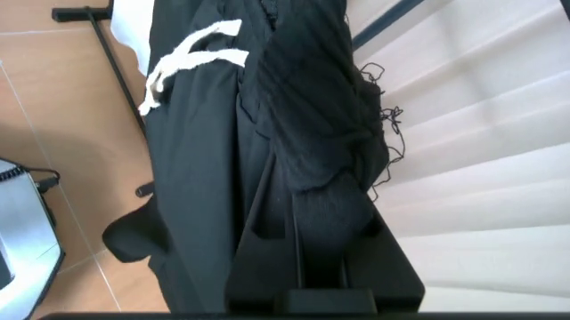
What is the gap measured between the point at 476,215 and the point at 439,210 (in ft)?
0.335

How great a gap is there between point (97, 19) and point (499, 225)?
1533 millimetres

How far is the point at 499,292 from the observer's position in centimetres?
81.3

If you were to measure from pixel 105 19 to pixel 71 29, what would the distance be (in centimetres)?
13.1

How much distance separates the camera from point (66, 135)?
99.2 centimetres

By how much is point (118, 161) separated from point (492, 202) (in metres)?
1.200

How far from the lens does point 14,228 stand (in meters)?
0.686

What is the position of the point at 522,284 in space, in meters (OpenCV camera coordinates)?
(0.638, 0.327, 0.758)

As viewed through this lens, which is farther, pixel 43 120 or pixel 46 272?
pixel 43 120

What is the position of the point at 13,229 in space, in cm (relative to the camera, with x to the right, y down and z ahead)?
(-64.4, 16.2, 68.5)

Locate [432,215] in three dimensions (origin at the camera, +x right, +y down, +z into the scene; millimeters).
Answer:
(464, 166, 889)

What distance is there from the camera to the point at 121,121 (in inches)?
43.27

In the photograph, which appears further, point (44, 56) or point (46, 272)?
point (44, 56)

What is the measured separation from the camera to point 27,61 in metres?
0.977

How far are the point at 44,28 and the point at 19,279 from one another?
2.882ft

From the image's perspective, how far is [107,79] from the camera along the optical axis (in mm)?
1105

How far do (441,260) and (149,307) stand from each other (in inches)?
39.73

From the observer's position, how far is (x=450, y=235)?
2.833ft

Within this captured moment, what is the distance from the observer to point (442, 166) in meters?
0.812

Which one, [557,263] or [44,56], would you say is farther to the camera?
[44,56]

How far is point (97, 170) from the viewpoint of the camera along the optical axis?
1.020 m
